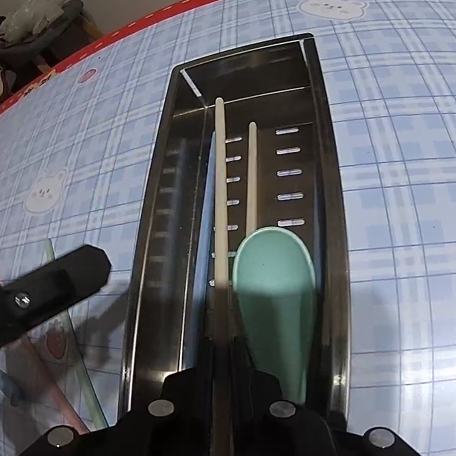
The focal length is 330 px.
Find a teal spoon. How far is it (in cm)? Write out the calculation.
Location: (274, 292)
Edge pixels: (241, 318), (315, 313)
Span in pixels = √((315 - 241)² + (318 - 313)²) = 74 px
Physical span ≈ 3.3 cm
Depth = focal length × physical span / span in pixels = 330 × 3.3 / 74 = 14.7 cm
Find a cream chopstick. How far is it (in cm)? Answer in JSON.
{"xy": [252, 176], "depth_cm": 18.4}
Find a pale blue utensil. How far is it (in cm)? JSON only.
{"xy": [204, 228], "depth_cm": 18.4}
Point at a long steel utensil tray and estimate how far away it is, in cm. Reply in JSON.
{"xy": [330, 165], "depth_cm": 12.7}
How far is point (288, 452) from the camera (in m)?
0.063
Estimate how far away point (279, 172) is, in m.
0.182
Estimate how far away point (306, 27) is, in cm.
21.6
